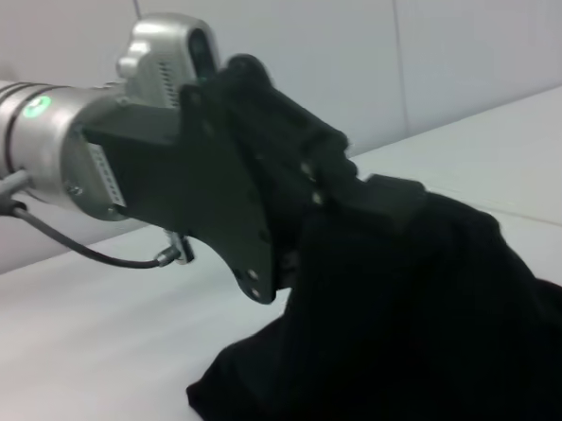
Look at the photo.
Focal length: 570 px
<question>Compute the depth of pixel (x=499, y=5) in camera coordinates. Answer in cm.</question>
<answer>97.7 cm</answer>
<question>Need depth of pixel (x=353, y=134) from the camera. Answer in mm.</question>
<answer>906 mm</answer>
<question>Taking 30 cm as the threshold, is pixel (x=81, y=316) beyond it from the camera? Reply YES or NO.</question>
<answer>YES</answer>
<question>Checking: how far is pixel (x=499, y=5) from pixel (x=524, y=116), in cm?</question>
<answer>20.5 cm</answer>
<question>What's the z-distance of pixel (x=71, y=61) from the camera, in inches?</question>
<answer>27.2 in</answer>
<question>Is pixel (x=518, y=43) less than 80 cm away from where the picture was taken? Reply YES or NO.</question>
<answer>NO</answer>
